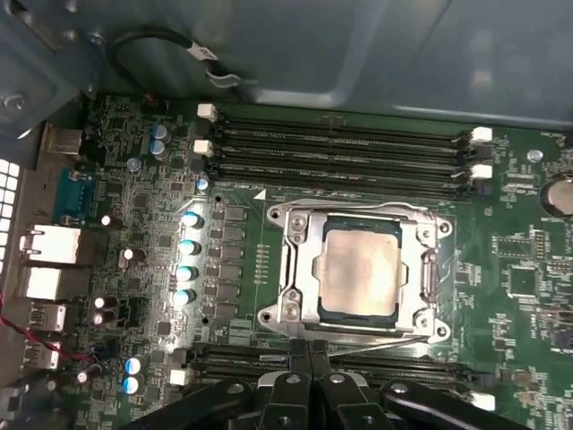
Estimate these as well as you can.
Q: What depth would a depth sensor at the camera report for the spot at (381,347)?
A: 186 mm
Q: How far into the scene is the point at (124,416), counting from the camera?
A: 181 mm
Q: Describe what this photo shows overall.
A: The photo looks down into an open computer case with a green motherboard inside. A processor sits in a metal socket frame, with long black memory slots on either side of it. Black gripper fingers reach in from the bottom edge.
Q: Where along the depth axis is the green motherboard at (528,270), counting from the camera?
A: 194 mm
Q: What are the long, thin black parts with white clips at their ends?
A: Memory (RAM) slots
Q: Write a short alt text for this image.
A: Robot gripper over an open computer's circuitry
